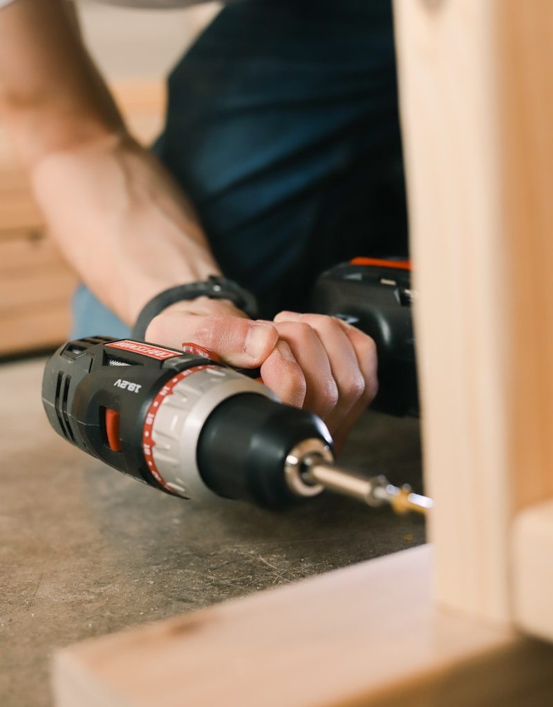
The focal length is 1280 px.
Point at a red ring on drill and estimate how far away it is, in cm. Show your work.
Position in the image: (152, 418)
Opposite edges: (151, 473), (180, 371)
Size in the image = sqrt((180 - 151)^2 + (473 - 371)^2) = 106 px
True size: about 5.8 cm
Depth = focal length * true size / size in the image = 1280 * 5.8 / 106 = 70.0 cm
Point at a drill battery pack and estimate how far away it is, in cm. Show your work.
Position in the image: (378, 320)
Opposite edges: (352, 260), (415, 415)
Size in the image = sqrt((415 - 352)^2 + (415 - 260)^2) = 167 px
True size: about 11.5 cm
Depth = focal length * true size / size in the image = 1280 * 11.5 / 167 = 88.1 cm
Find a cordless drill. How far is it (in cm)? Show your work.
Position in the image: (201, 422)
Opposite edges: (42, 386), (428, 499)
Size in the image = sqrt((428 - 42)^2 + (499 - 386)^2) = 402 px
True size: about 21.6 cm
Depth = focal length * true size / size in the image = 1280 * 21.6 / 402 = 68.8 cm
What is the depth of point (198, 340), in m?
0.791
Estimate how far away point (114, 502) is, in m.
0.880
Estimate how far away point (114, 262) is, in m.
1.016
